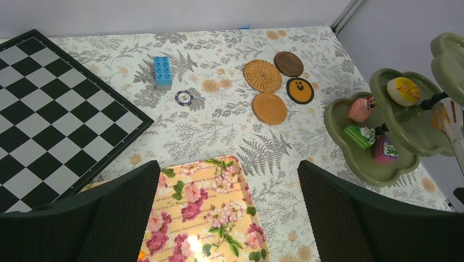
sideways alignment to the checkerboard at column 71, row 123 (m; use signs: + is right):
-0.286
sideways alignment to the blue brick (m; use signs: + is right):
-0.144
gripper advance to level with the blue brick (m):
0.324
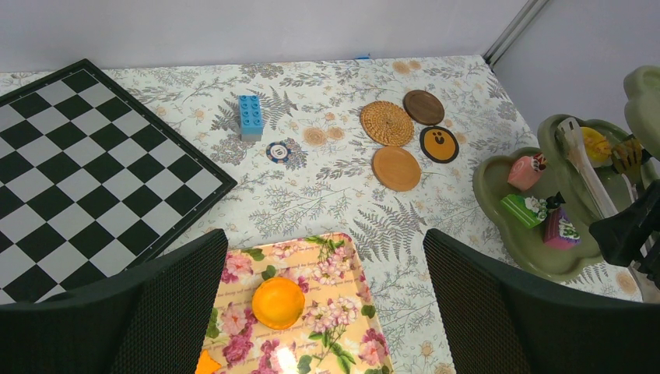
sideways alignment to the checkerboard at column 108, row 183 (m; use signs: + is right):
-0.290
sideways alignment to the yellow pastry at column 278, row 300 (m; positive means right):
-0.064
gripper advance to level with the checkerboard (m):
0.204
